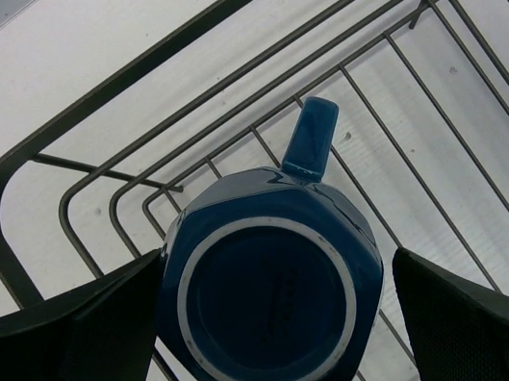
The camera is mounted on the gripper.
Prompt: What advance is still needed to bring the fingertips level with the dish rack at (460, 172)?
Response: 8.4 cm

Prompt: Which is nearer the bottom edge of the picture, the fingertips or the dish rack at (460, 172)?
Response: the fingertips

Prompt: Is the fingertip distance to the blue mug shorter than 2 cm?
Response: no

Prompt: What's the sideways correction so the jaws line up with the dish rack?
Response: right 11.2 cm

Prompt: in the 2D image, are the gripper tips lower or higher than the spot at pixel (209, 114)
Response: lower

